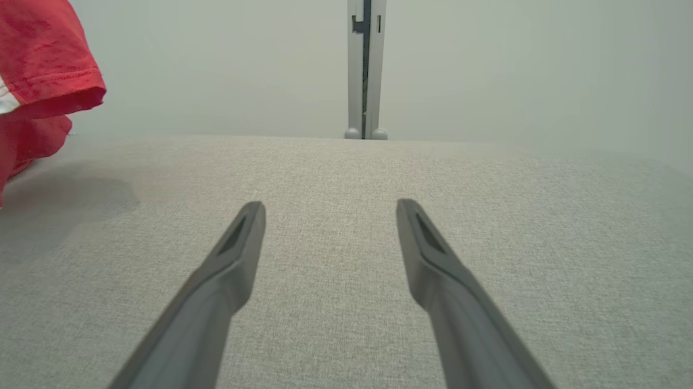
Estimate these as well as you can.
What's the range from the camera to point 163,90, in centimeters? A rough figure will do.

Looks like 85 cm.

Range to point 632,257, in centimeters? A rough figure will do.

28 cm from the camera.

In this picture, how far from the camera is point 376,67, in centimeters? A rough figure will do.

Looks like 78 cm.

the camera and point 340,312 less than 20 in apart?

yes

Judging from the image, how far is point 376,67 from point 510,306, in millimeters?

The distance is about 657 mm.

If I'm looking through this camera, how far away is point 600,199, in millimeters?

Roughly 356 mm from the viewpoint.

